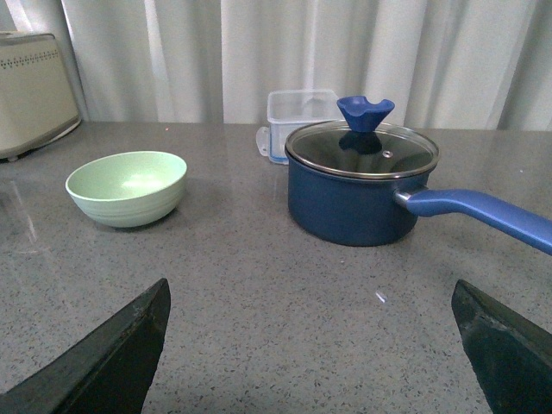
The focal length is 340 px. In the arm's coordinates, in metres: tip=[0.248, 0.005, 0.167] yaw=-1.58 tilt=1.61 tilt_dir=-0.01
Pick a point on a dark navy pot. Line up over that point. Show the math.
Dark navy pot: pixel (362, 185)
Spot straight below the gripper: below the picture
Gap right in the picture ≈ 0.072 m
Gap up in the picture ≈ 0.229 m
Picture right, in the arm's axes = (cos(yaw), sin(yaw)) = (cos(-1.58), sin(-1.58)) = (-0.009, -1.000)
Picture up, in the arm's axes = (-sin(yaw), cos(yaw)) = (1.000, -0.009)
Move = gap right · picture right + gap up · picture up = 0.072 · (-0.009, -1.000) + 0.229 · (1.000, -0.009) = (0.228, -0.074) m
New position = tip + move = (0.248, 0.005) + (0.228, -0.074) = (0.476, -0.069) m
Length of the move = √(0.228² + (-0.074)²) = 0.240 m
Lined up already (within 0.02 m)? 0.240 ≥ 0.02, so no
